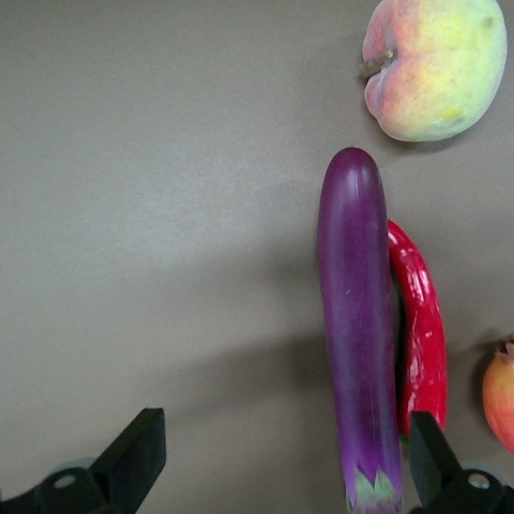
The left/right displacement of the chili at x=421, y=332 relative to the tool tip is 74 mm to the right.
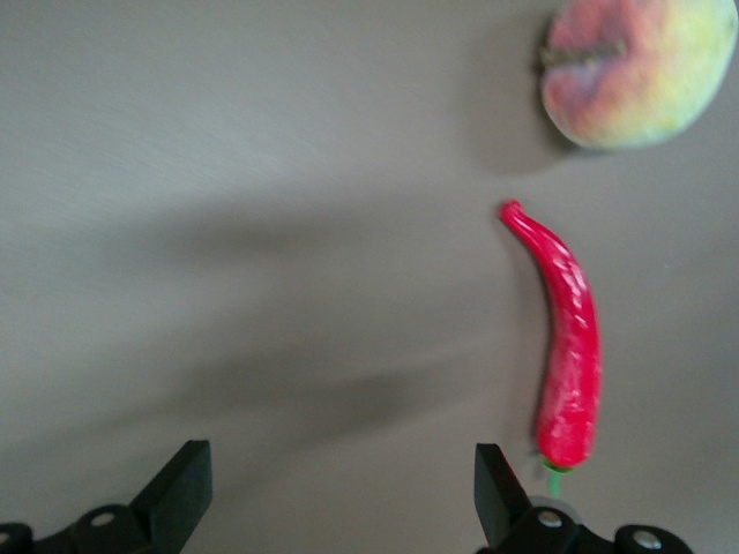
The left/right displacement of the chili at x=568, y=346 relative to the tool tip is 121 mm to the right.
